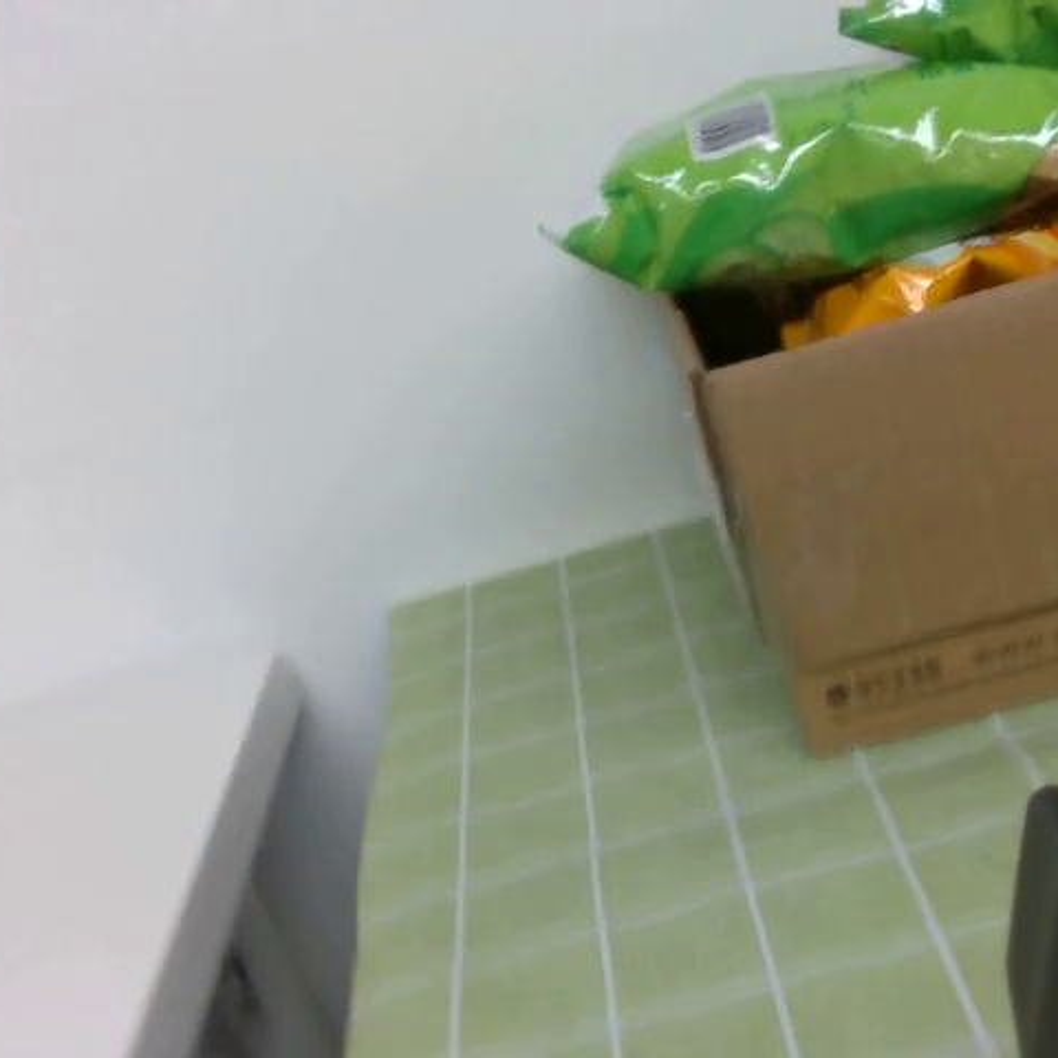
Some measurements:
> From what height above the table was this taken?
approximately 12.0 inches
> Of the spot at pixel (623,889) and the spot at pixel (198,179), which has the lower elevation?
the spot at pixel (623,889)
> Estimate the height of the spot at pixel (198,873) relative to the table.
approximately 0.0 inches
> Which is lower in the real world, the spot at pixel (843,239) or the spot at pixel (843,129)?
the spot at pixel (843,239)
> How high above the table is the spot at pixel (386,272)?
approximately 7.0 inches
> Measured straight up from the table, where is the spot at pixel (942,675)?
approximately 1.0 inches
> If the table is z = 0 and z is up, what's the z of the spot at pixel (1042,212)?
approximately 6.2 inches
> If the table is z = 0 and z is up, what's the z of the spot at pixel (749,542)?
approximately 3.9 inches
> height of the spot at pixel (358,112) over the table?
approximately 9.9 inches
